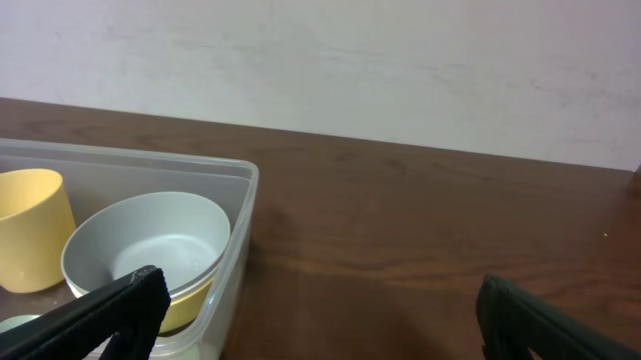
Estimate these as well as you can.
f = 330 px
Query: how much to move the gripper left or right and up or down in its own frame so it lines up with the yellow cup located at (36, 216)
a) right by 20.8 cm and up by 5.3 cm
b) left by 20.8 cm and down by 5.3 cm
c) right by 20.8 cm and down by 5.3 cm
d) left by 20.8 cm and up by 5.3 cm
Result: b)
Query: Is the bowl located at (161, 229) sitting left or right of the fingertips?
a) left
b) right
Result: a)
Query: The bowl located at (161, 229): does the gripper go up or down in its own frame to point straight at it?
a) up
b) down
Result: b)
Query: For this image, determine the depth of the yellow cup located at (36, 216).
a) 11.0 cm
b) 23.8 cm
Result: b)
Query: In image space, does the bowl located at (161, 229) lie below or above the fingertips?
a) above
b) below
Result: a)
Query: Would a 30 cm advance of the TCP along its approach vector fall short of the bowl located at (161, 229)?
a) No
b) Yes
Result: a)
